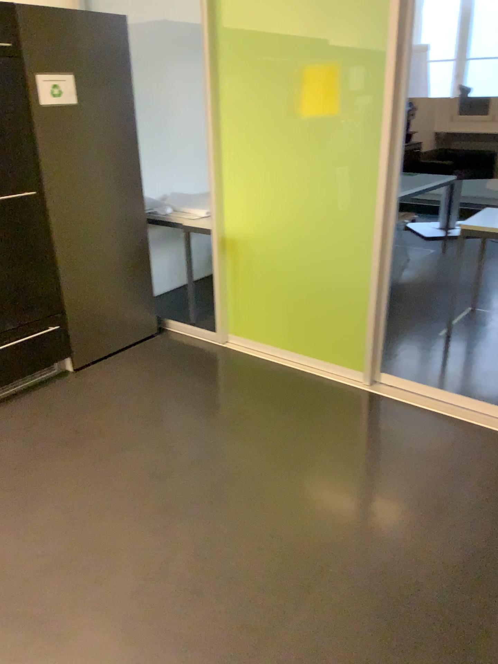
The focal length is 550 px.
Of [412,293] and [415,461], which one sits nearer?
[415,461]

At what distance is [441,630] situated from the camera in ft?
5.30

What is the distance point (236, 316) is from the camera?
3.43 meters

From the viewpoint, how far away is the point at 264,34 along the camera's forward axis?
2707mm

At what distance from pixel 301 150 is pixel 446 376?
4.80 feet

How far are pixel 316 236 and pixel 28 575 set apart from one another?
201 centimetres

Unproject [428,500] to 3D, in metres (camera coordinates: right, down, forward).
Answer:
(0.70, 0.68, 2.13)

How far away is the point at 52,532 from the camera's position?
2.01 meters

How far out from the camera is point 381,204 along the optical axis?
2627 mm

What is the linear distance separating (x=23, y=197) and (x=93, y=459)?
52.8 inches

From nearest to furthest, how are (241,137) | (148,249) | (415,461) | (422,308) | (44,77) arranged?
(415,461) < (44,77) < (241,137) < (148,249) < (422,308)

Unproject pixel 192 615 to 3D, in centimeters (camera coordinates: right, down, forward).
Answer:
(-17, 89, 169)

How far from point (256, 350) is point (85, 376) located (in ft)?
3.37

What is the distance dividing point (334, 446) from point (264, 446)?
32cm

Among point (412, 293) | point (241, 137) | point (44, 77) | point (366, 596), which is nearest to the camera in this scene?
point (366, 596)

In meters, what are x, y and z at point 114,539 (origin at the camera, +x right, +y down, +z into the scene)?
(-0.48, 0.77, 1.98)

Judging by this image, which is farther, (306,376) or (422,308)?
(422,308)

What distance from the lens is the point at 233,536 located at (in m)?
1.98

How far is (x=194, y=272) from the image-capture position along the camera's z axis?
3.79 m

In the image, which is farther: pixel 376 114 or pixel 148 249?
pixel 148 249

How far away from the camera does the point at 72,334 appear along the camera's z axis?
3191mm

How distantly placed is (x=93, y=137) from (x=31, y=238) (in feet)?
2.18

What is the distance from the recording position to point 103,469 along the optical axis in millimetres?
2359
